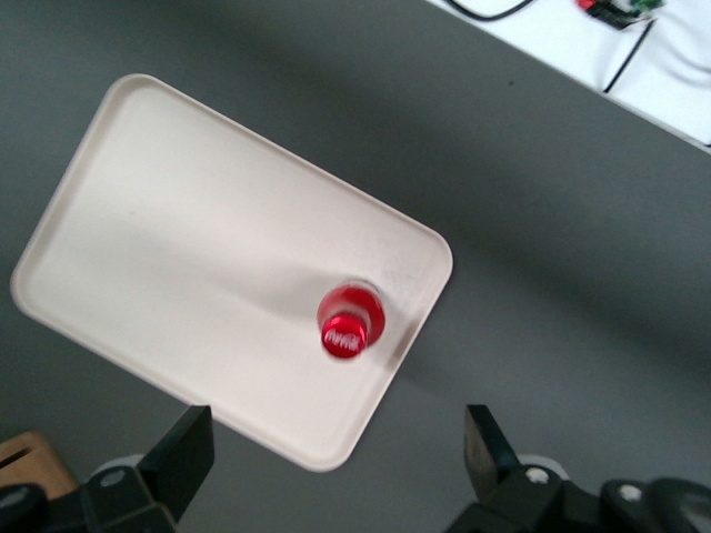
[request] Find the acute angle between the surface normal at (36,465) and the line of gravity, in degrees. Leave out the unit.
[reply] 86
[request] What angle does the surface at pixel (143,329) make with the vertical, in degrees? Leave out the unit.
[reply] 90
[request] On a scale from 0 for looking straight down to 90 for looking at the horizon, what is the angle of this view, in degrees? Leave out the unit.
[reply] 2
